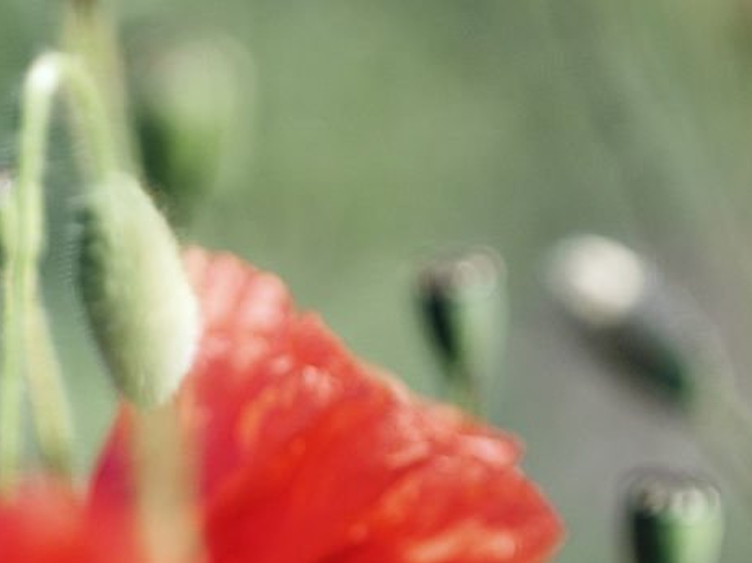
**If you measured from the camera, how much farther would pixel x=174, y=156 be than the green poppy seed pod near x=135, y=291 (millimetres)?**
105 mm.

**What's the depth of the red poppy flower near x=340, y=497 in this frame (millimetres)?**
277 mm.

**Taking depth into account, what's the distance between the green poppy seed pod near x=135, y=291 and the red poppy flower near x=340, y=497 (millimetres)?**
29 mm.

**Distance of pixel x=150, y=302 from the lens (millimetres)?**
264 mm.

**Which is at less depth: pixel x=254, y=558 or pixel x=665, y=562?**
Pixel x=254, y=558.

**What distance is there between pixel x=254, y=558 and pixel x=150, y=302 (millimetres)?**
28 mm.

